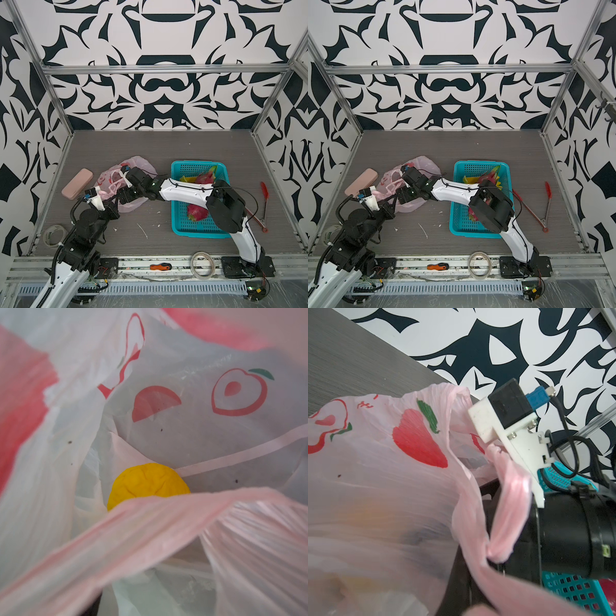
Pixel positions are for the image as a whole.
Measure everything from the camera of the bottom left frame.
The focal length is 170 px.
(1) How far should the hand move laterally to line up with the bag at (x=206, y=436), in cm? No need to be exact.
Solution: 3 centimetres to the right
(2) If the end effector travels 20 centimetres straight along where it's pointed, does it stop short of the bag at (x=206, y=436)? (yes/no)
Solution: no
